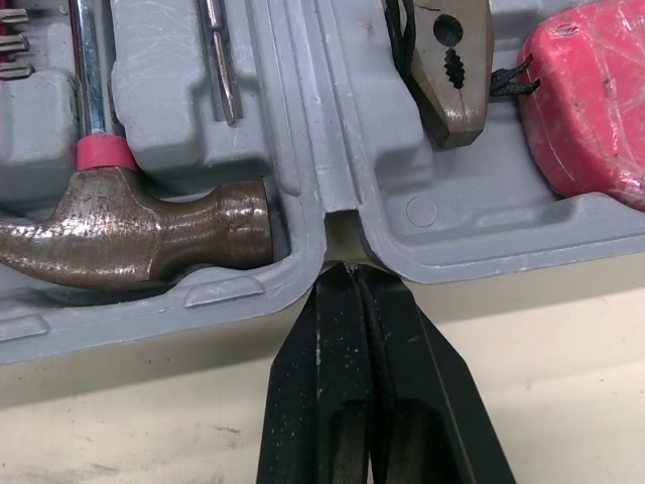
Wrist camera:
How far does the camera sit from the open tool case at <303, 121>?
9cm
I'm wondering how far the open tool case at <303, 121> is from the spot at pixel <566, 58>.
7cm
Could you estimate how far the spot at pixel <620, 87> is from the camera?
9cm
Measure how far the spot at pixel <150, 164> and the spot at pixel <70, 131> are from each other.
2cm
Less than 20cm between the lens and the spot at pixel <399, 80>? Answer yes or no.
yes
